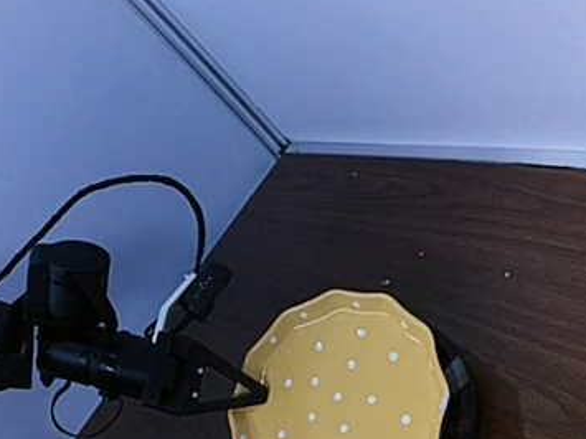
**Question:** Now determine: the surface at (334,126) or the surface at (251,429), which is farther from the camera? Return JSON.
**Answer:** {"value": "surface at (334,126)"}

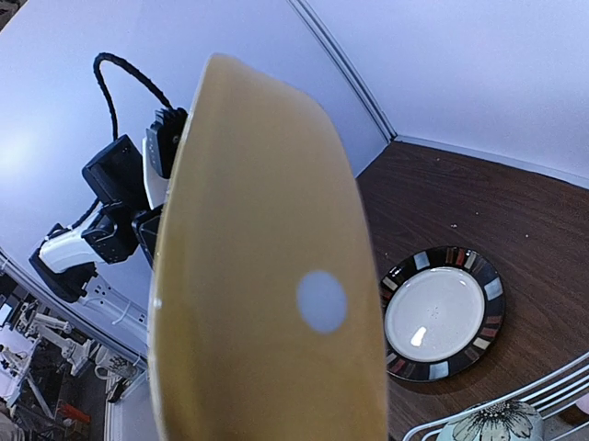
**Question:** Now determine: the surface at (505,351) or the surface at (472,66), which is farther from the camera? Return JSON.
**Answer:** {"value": "surface at (472,66)"}

